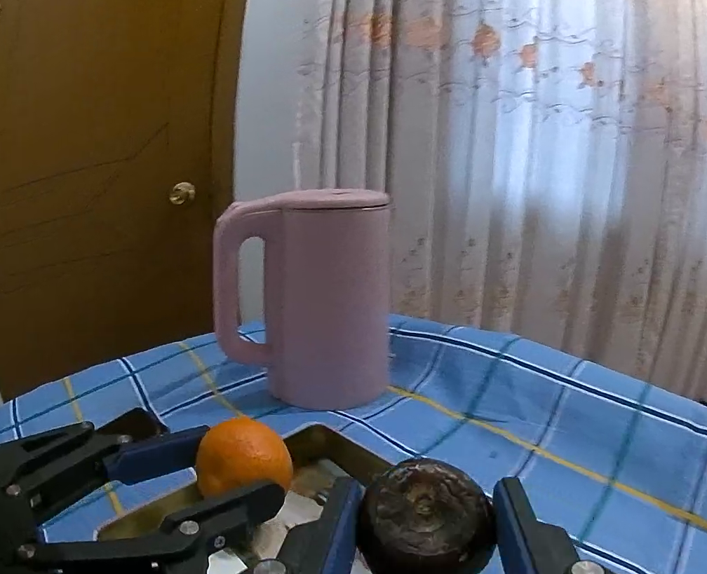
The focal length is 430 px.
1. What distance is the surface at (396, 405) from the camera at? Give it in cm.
43.1 cm
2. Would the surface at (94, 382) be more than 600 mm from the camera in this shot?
Nope
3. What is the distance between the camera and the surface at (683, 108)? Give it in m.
1.048 m
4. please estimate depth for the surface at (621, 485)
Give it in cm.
27.6 cm
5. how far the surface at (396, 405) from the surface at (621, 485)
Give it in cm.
23.7 cm
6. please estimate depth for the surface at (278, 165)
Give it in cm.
97.1 cm
